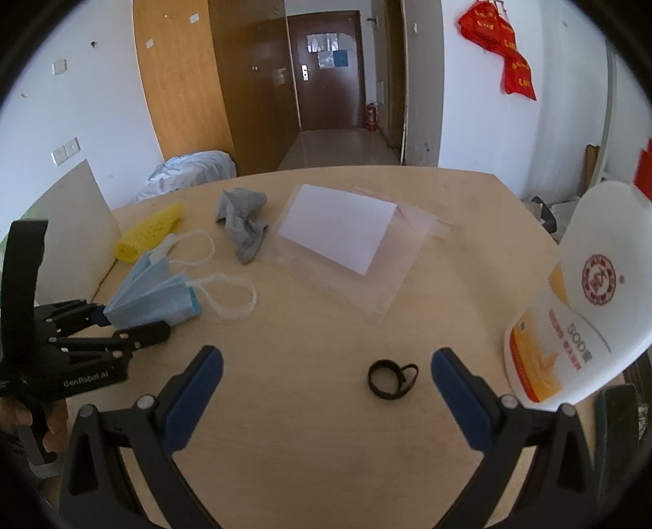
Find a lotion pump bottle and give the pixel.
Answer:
(579, 309)

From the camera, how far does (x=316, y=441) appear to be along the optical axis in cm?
11.9

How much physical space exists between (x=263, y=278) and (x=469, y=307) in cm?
17.2

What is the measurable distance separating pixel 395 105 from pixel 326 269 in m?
2.671

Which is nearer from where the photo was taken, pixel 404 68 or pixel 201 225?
pixel 201 225

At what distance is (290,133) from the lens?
105.42 inches

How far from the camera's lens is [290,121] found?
2.656 m

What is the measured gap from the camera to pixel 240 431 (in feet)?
0.409

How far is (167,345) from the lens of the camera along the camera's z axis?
0.168m

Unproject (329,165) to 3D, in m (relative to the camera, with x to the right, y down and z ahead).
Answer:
(0.027, -1.051, 2.193)

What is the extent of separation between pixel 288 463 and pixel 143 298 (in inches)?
6.12

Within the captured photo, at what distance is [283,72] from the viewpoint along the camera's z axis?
2186 millimetres

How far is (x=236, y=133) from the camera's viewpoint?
1328mm

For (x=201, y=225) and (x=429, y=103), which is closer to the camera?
(x=201, y=225)

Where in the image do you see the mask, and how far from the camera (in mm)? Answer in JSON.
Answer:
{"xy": [159, 293], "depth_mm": 162}

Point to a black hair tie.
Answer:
[391,379]

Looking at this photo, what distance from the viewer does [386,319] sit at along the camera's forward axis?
0.569ft

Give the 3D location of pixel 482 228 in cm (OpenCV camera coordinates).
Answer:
(17.6, -5.5, 23.8)

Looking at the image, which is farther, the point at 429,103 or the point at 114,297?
the point at 429,103

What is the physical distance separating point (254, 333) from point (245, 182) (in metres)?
0.281
